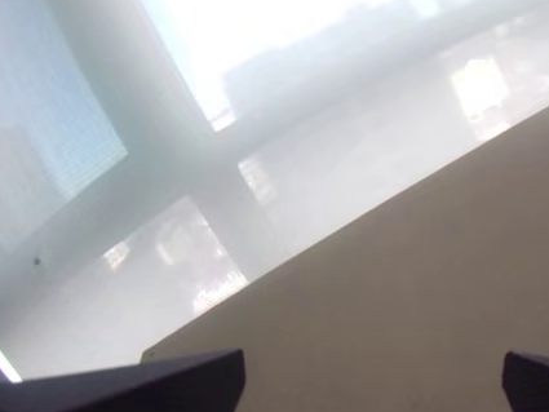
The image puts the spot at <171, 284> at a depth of 0.71 meters.
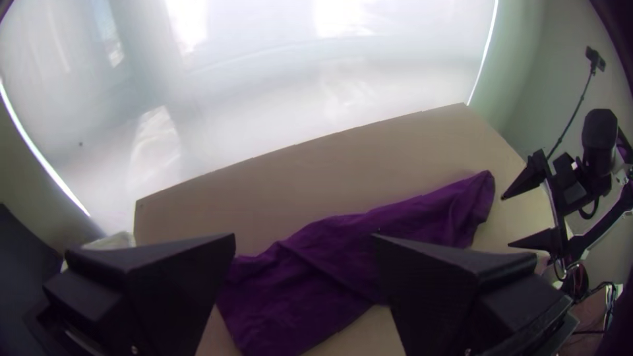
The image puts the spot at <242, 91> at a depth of 0.57 meters.
